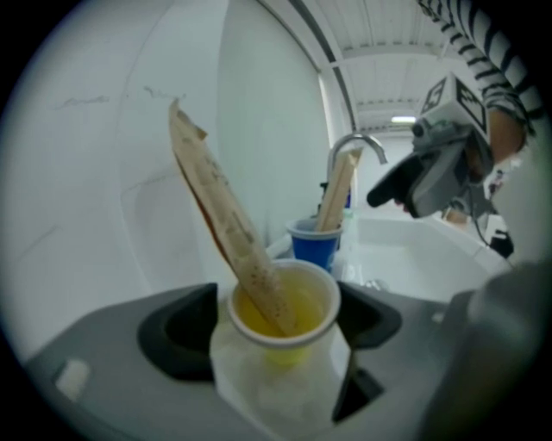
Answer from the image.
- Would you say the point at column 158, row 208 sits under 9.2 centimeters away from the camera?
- no
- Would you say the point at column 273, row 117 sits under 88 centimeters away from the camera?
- yes
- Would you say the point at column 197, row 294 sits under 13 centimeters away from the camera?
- yes
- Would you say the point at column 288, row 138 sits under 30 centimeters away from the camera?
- no
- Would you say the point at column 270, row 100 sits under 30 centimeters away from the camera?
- no
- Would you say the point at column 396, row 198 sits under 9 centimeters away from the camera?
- no
